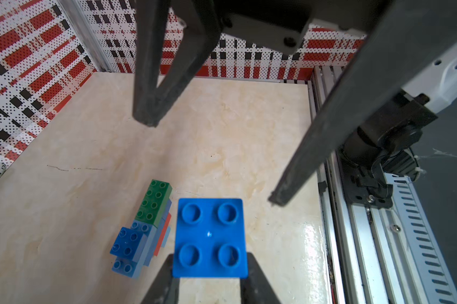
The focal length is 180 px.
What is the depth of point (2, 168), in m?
0.427
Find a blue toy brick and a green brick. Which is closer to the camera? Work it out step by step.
Blue toy brick: at (210, 234), depth ≈ 8.3 cm
Green brick: at (152, 207), depth ≈ 27.2 cm
Comparison: 8.3 < 27.2
Closer: blue toy brick
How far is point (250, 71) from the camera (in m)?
0.600
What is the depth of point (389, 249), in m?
0.282
